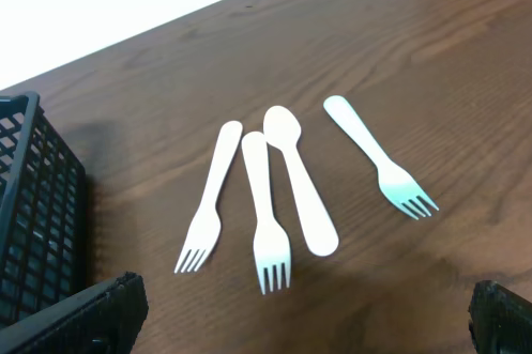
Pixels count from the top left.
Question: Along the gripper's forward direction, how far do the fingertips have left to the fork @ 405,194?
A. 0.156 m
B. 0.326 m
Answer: A

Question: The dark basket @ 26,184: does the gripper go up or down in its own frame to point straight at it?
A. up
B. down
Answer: B

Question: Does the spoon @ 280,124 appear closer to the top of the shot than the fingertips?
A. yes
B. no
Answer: A

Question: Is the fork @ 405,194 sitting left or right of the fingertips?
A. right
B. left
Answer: A

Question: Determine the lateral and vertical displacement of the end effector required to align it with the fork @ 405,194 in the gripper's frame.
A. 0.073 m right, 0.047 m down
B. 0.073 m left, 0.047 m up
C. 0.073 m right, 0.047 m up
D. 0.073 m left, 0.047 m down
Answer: A

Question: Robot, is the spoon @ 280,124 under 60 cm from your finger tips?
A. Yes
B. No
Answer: A

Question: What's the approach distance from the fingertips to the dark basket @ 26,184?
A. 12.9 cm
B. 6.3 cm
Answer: A

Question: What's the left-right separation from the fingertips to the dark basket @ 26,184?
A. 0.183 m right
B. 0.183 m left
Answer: B

